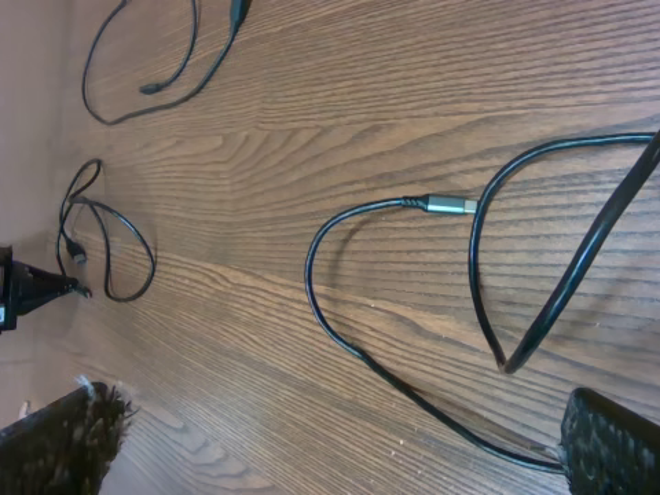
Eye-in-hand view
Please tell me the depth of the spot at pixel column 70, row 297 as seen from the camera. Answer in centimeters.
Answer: Measured from the camera, the spot at pixel column 70, row 297 is 66.1 cm away.
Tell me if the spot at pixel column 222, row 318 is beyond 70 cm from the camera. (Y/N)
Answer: N
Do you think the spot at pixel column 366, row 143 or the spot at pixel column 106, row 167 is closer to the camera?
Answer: In the comparison between the spot at pixel column 366, row 143 and the spot at pixel column 106, row 167, the closer to the camera is the spot at pixel column 366, row 143.
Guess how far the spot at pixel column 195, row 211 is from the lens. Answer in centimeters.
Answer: The spot at pixel column 195, row 211 lies at roughly 45.5 cm from the camera.
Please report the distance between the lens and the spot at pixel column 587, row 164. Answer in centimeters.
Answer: The distance between the lens and the spot at pixel column 587, row 164 is 21.9 cm.
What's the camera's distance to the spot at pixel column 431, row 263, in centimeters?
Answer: The distance from the camera to the spot at pixel column 431, row 263 comes out to 27.4 cm.
